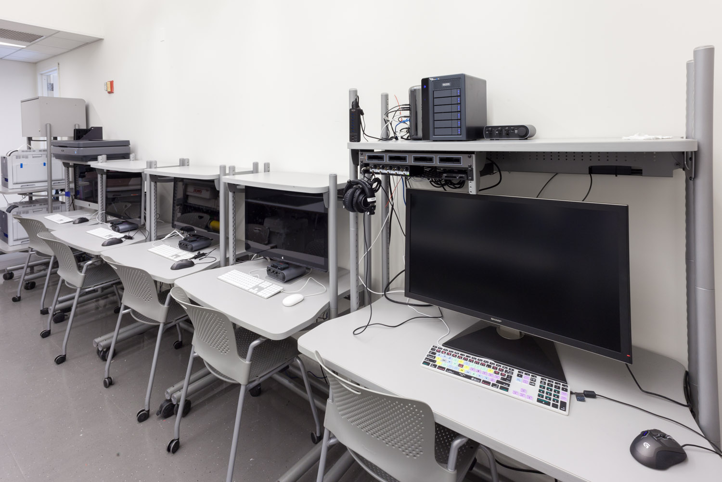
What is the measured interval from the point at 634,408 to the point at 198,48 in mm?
3467

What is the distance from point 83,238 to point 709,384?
12.0 ft

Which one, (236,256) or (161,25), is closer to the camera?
(236,256)

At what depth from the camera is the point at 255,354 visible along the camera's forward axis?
1.92 m

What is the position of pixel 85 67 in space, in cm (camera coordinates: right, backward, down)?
(-320, -453, -201)

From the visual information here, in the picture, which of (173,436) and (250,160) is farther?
(250,160)

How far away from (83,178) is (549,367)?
171 inches

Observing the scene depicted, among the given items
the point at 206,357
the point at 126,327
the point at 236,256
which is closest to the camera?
the point at 206,357

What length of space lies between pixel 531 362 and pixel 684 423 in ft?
1.33

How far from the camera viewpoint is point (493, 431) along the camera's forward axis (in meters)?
1.03

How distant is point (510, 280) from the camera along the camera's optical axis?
4.51ft

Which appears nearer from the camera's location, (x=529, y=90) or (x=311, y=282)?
(x=529, y=90)

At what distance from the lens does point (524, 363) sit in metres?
1.31

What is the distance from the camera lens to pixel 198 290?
1.99m

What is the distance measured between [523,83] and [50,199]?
4.69 meters

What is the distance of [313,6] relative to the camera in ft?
7.39

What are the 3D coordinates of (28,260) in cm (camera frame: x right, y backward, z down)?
(-326, -382, 19)

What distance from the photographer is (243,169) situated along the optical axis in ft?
9.55

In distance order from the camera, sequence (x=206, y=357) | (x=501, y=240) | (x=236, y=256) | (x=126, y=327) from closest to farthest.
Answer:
(x=501, y=240), (x=206, y=357), (x=236, y=256), (x=126, y=327)

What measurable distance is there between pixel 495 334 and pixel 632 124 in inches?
35.3

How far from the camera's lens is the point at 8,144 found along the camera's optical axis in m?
5.70

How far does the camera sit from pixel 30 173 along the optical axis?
13.5ft

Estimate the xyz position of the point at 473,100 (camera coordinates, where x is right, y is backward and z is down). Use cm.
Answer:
(42, -143, -52)
